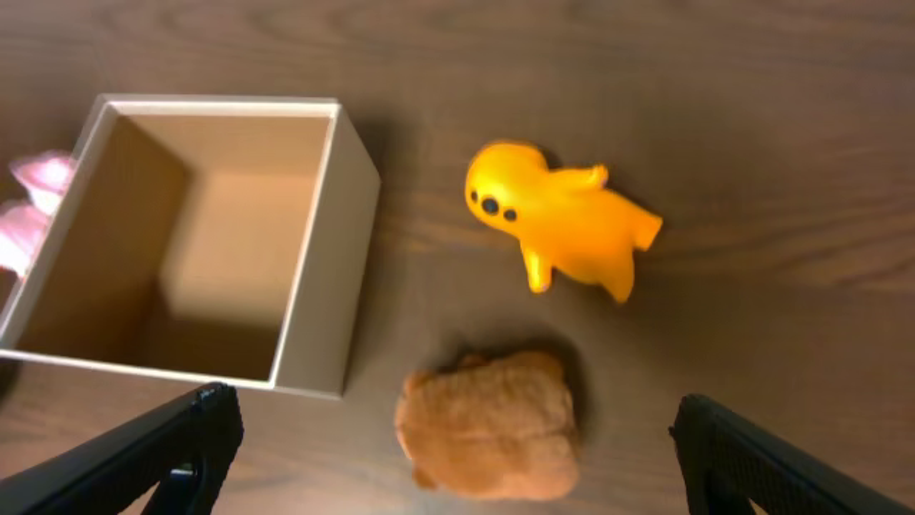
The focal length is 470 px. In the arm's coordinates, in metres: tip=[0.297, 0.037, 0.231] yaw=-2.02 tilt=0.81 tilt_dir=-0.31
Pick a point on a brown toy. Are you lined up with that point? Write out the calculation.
Brown toy: at (483, 419)
Spot straight below the gripper: (495, 432)
Gap right in the picture ~ -0.006 m
Gap up in the picture ~ 0.006 m
Picture right, in the arm's axes = (cos(yaw), sin(yaw)) = (cos(-2.02), sin(-2.02)) = (-0.434, -0.901)
Picture up, in the arm's axes = (-sin(yaw), cos(yaw)) = (0.901, -0.434)
Move = gap right * picture right + gap up * picture up = -0.006 * (-0.434, -0.901) + 0.006 * (0.901, -0.434) = (0.008, 0.003) m
Goal = tip + move = (0.297, 0.037) + (0.008, 0.003) = (0.305, 0.040) m
Length of the move = sqrt(0.008**2 + 0.003**2) = 0.009 m
Lined up (within 0.02 m)? 0.009 < 0.02, so yes
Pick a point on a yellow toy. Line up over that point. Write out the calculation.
Yellow toy: at (579, 228)
Spot straight below the gripper: (495, 432)
Gap right in the picture ~ 0.056 m
Gap up in the picture ~ 0.124 m
Picture right, in the arm's axes = (cos(yaw), sin(yaw)) = (cos(-2.02), sin(-2.02)) = (-0.434, -0.901)
Picture up, in the arm's axes = (-sin(yaw), cos(yaw)) = (0.901, -0.434)
Move = gap right * picture right + gap up * picture up = 0.056 * (-0.434, -0.901) + 0.124 * (0.901, -0.434) = (0.087, -0.104) m
Goal = tip + move = (0.297, 0.037) + (0.087, -0.104) = (0.384, -0.067) m
Length of the move = sqrt(0.087**2 + (-0.104)**2) = 0.136 m
Lined up already (within 0.02 m)? 0.136 >= 0.02, so no
